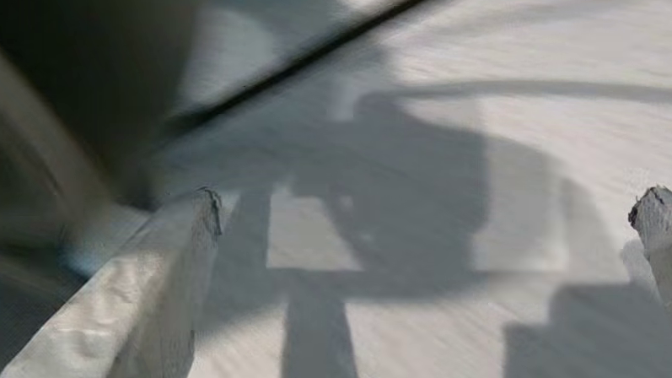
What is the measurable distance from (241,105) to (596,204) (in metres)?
0.132

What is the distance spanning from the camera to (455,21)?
0.718 feet

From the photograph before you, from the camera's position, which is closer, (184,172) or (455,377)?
(455,377)

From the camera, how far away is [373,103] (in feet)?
0.676

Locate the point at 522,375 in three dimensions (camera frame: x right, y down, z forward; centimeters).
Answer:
(5.7, 5.7, 15.8)

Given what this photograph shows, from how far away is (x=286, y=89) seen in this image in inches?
8.33

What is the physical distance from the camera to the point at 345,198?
190 mm

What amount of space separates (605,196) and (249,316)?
12.6cm

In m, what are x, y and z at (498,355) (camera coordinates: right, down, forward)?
(0.050, 0.051, 0.161)

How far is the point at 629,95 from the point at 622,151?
0.079ft

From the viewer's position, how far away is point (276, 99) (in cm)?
21.0

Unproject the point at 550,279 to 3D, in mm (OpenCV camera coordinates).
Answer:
(70, 29, 170)

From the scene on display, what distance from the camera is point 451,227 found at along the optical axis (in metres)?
0.182

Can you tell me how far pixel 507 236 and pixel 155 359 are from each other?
12.5cm

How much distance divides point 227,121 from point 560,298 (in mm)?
132

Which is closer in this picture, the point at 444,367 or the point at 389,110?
the point at 444,367

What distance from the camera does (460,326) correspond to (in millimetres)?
166

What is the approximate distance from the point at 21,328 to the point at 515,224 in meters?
0.161

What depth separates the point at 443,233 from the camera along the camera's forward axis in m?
0.181

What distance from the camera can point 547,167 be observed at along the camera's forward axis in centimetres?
18.7
